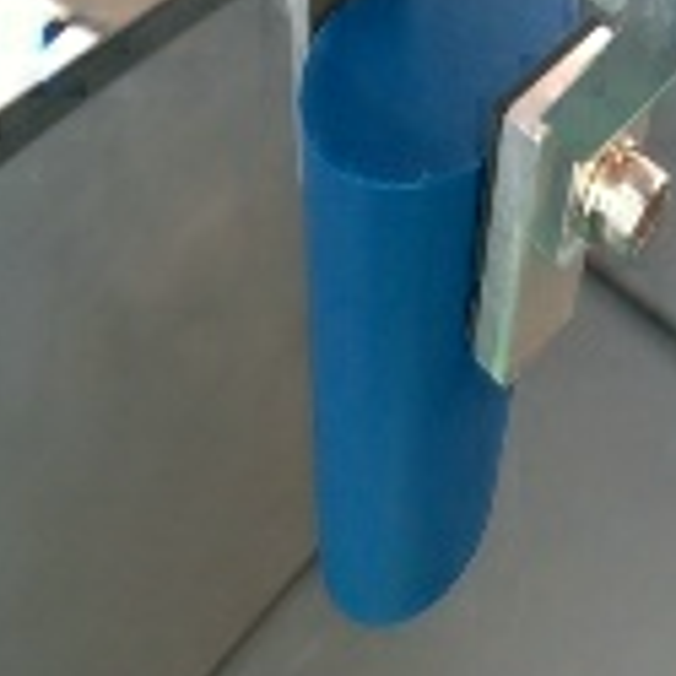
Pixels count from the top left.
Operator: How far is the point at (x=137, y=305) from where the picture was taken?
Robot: 41.4 cm
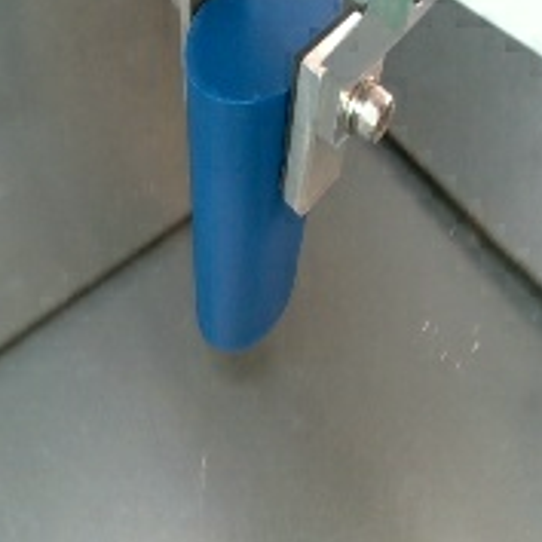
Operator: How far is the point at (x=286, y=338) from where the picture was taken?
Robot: 24.3 cm
